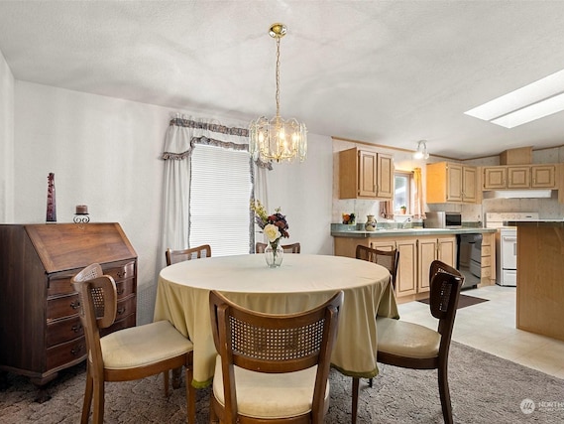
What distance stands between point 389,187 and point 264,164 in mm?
2112

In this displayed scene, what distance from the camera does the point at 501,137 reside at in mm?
5179

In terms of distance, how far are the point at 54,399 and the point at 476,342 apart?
11.4ft

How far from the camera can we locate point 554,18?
2.38 m

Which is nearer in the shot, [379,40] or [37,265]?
[37,265]

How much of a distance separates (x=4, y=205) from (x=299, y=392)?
103 inches

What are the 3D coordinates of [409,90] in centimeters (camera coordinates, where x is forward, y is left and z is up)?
(337, -137, 130)

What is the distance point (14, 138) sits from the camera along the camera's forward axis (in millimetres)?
2604

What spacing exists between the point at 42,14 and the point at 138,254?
2096 millimetres

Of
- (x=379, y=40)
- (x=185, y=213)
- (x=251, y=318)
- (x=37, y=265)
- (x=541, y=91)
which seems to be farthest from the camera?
(x=541, y=91)

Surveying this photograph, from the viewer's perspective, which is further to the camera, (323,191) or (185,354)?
(323,191)

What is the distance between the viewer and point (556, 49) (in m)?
2.79

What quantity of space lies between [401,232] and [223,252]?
2.46 m

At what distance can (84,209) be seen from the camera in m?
2.54

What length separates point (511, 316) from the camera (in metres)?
3.80

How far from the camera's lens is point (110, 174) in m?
3.05

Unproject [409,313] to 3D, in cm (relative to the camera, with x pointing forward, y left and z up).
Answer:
(389, -157, -125)

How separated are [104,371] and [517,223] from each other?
3.77m

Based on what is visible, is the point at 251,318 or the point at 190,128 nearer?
the point at 251,318

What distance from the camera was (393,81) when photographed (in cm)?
314

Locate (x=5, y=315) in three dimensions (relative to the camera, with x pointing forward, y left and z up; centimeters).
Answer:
(213, 191, -71)

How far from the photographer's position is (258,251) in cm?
339

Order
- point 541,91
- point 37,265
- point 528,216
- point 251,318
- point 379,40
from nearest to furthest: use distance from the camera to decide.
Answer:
point 251,318 → point 37,265 → point 379,40 → point 541,91 → point 528,216
